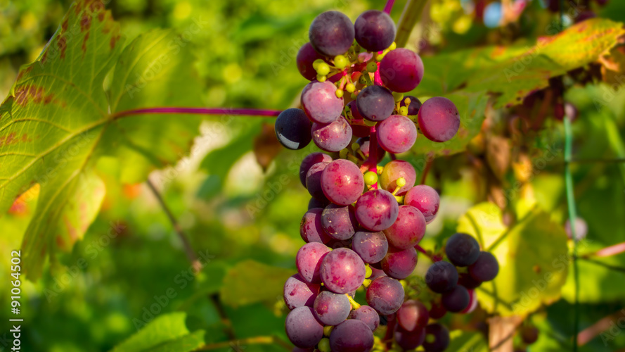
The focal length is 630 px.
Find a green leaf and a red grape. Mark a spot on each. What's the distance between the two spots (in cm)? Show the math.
Green leaf: pixel (519, 63), depth ≈ 24.5 cm
Red grape: pixel (439, 119), depth ≈ 18.6 cm
Offset in the image plane ≈ 4.8 cm
Depth offset = 24.5 - 18.6 = 5.9 cm
Straight-line distance = √(offset in the image plane² + depth offset²) = √(4.8² + 5.9²) = 7.6 cm
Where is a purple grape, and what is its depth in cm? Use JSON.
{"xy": [342, 182], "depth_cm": 17.9}
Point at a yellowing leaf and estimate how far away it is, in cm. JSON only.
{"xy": [519, 259], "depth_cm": 26.5}
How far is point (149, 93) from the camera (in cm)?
29.9
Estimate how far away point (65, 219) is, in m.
0.282
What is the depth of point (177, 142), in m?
0.310
